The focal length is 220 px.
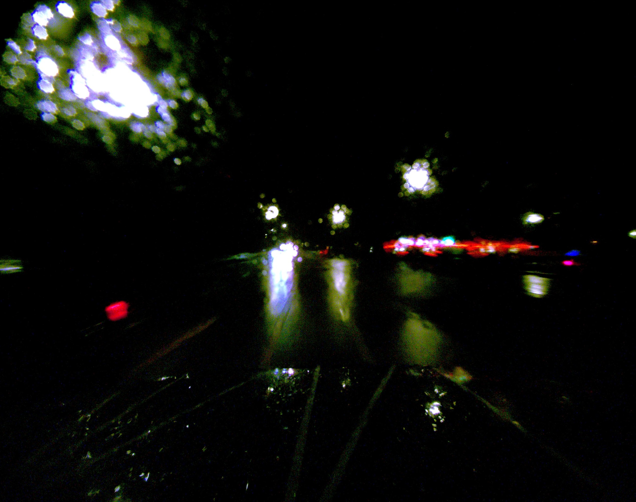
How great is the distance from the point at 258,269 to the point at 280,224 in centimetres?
4816

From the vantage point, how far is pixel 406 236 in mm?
30380

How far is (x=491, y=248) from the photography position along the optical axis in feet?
158

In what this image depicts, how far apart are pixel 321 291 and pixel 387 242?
3441 centimetres

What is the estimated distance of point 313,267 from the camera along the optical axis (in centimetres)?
2103

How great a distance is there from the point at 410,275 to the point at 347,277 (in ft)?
14.6

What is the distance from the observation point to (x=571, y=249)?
4859 centimetres

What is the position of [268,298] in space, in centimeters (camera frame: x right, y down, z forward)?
(-183, 162, 798)

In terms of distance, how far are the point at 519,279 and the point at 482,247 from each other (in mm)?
43174

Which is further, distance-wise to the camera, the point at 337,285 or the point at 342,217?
the point at 342,217

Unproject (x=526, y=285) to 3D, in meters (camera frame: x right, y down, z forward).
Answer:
(9.41, 1.45, 10.13)

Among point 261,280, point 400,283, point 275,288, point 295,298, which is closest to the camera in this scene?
point 295,298

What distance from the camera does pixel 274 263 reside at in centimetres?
2635

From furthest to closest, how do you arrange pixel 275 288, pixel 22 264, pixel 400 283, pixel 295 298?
pixel 22 264 > pixel 400 283 > pixel 275 288 > pixel 295 298

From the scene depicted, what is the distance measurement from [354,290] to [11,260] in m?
21.4

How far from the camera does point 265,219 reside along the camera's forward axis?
49944 mm

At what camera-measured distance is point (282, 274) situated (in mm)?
15661

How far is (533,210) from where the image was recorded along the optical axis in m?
15.2

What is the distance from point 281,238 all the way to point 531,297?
69.3 meters

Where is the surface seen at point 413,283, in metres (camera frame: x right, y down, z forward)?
(4.58, 1.47, 10.81)

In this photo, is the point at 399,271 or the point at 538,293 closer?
the point at 538,293

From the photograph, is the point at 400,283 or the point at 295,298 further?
the point at 400,283

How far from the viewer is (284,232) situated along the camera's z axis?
60996mm
